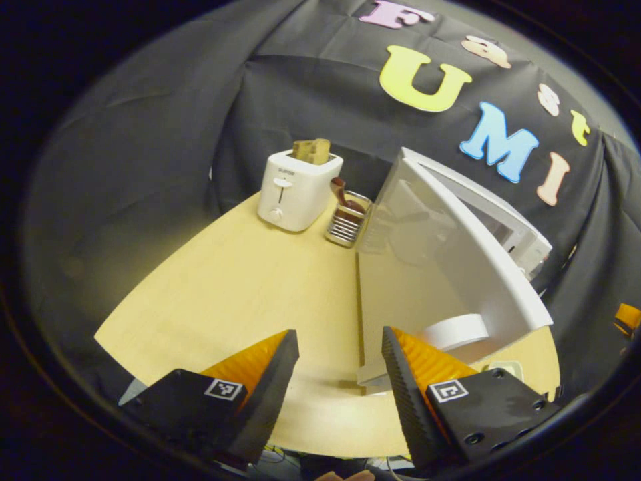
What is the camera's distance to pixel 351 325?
0.33 metres

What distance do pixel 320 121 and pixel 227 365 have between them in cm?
82.7

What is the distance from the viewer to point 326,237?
0.52 metres

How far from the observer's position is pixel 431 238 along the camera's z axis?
0.20 m

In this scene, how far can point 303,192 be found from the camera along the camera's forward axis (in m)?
0.43

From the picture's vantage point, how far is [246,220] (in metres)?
0.48

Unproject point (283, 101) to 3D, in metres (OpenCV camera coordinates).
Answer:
(-0.157, -0.594, 0.634)

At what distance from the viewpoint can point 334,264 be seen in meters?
0.45

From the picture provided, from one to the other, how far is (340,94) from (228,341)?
85.9 cm

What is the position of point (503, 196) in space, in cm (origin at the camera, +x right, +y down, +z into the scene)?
(85.1, -24.7, 70.6)

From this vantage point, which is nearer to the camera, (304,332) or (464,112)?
(304,332)

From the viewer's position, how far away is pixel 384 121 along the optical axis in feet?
2.12

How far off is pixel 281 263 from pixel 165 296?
0.754 feet

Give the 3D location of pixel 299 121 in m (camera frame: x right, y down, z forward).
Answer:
(-0.092, -0.507, 0.689)

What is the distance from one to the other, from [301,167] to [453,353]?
1.374ft

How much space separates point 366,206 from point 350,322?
0.30m

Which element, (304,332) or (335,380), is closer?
(335,380)

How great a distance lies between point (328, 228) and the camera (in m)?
0.51

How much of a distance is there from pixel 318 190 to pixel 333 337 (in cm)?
32.7

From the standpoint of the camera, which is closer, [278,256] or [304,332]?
[304,332]

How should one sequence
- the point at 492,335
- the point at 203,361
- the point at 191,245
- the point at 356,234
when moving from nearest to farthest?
the point at 492,335 < the point at 203,361 < the point at 191,245 < the point at 356,234

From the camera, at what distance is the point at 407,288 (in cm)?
22.0

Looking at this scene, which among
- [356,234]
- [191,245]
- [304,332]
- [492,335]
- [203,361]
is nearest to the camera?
[492,335]
